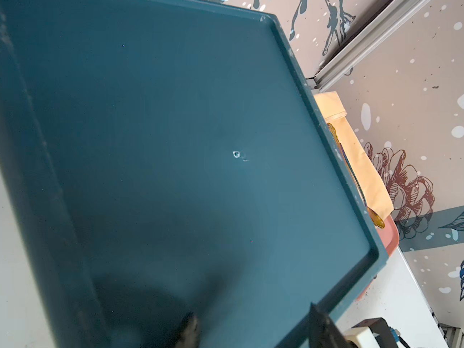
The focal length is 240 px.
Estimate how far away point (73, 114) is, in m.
0.095
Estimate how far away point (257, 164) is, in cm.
14.3
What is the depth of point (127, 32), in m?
0.121
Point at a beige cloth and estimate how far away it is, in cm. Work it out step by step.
Pixel: (378, 201)
Opposite edges: (325, 92), (386, 218)
Size in pixels = √((386 - 325)² + (218 - 92)²) = 140 px
Physical size ≈ 32.1 cm
Distance from the camera = focal length × physical size / size in pixels = 240 × 32.1 / 140 = 55.0 cm
